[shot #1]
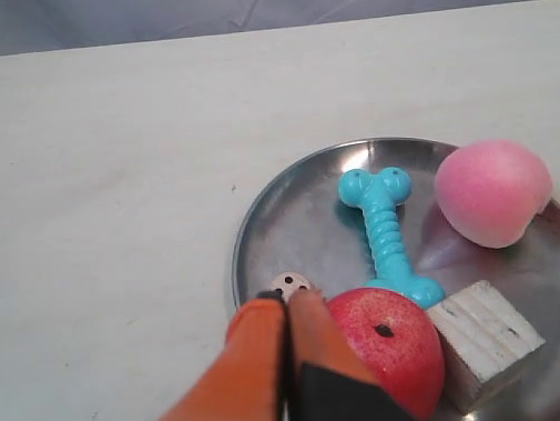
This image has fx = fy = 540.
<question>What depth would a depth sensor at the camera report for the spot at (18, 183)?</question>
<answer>Roughly 18.2 inches from the viewpoint.</answer>
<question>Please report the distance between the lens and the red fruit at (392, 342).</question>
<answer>Somewhere near 11.4 inches.</answer>
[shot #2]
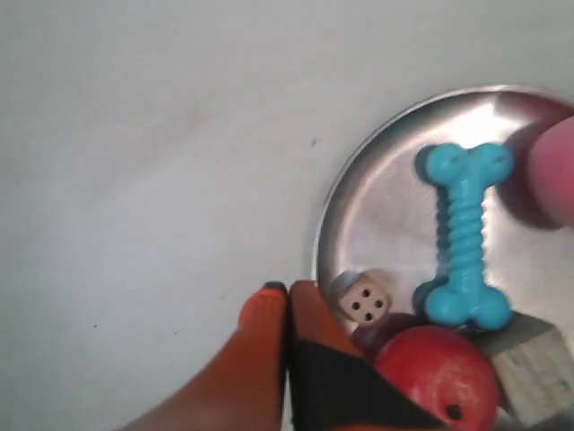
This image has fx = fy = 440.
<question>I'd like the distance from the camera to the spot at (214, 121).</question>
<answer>Roughly 14.0 inches.</answer>
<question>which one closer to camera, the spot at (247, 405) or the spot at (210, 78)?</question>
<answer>The spot at (247, 405), I think.</answer>
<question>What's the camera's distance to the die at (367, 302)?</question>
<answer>I'd estimate 12.3 inches.</answer>
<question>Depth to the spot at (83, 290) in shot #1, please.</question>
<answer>15.6 inches from the camera.</answer>
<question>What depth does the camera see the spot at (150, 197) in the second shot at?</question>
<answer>Maybe 14.0 inches.</answer>
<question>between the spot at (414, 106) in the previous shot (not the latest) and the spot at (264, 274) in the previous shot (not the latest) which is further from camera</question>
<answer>The spot at (414, 106) in the previous shot (not the latest) is further.</answer>
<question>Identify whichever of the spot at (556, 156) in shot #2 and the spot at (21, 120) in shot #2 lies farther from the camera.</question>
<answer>The spot at (21, 120) in shot #2 is the more distant one.</answer>
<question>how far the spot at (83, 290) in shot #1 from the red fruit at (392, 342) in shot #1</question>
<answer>Roughly 8.9 inches.</answer>
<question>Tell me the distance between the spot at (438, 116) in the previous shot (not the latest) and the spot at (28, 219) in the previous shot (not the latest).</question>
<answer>They're about 14.8 inches apart.</answer>
